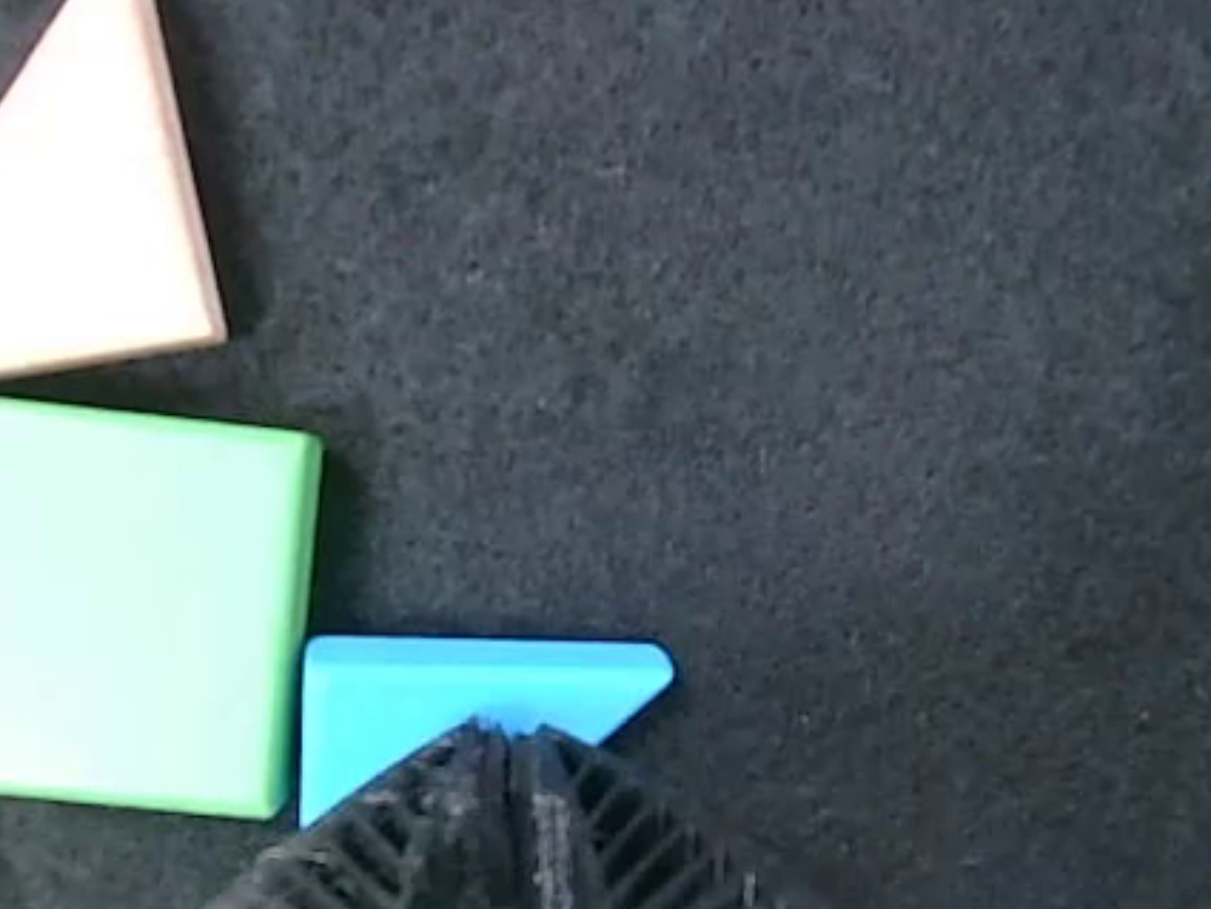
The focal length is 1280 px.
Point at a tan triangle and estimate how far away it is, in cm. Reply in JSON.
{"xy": [61, 255], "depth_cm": 11.8}
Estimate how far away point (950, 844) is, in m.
0.136
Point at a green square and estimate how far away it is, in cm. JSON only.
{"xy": [98, 565], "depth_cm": 11.8}
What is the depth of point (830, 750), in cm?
13.4
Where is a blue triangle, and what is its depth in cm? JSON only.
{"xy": [383, 696], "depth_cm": 12.2}
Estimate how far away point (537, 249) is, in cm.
12.7
